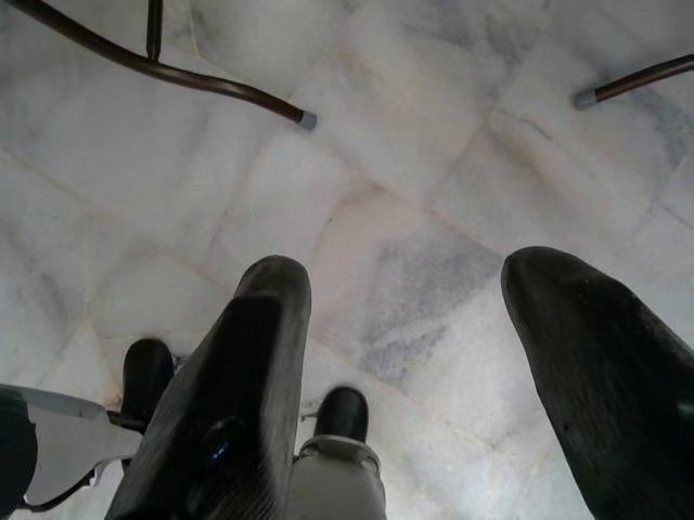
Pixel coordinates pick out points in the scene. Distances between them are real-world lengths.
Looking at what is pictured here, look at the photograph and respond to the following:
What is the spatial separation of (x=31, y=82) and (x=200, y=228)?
1.251 feet

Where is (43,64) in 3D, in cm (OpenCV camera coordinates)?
(-50.3, -31.6, 72.3)

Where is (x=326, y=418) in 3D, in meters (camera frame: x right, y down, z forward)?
(-0.029, 0.224, 0.601)

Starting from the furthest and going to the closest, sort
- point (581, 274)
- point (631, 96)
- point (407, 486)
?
point (631, 96) > point (407, 486) > point (581, 274)

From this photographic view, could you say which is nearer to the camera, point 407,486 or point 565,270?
point 565,270

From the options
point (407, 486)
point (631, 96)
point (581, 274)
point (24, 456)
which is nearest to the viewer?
point (581, 274)

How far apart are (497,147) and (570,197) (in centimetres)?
13.5

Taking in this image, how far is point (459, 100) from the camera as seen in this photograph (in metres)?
0.69

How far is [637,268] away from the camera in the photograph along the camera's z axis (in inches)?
25.90

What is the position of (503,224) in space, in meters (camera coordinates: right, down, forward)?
(0.236, -0.046, 0.664)

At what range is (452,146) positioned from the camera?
26.79 inches

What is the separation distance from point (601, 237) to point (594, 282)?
679 mm

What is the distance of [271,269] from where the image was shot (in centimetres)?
9.7

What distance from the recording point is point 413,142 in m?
0.68

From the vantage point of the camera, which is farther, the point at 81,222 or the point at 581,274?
the point at 81,222

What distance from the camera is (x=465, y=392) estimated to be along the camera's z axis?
631mm

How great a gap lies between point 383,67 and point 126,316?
0.55 meters

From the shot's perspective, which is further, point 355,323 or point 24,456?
point 355,323

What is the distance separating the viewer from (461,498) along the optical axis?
610 millimetres

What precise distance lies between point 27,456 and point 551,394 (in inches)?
15.28

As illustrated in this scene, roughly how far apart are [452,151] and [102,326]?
1.952 feet

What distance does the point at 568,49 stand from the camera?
699mm

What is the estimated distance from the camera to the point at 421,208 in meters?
0.67
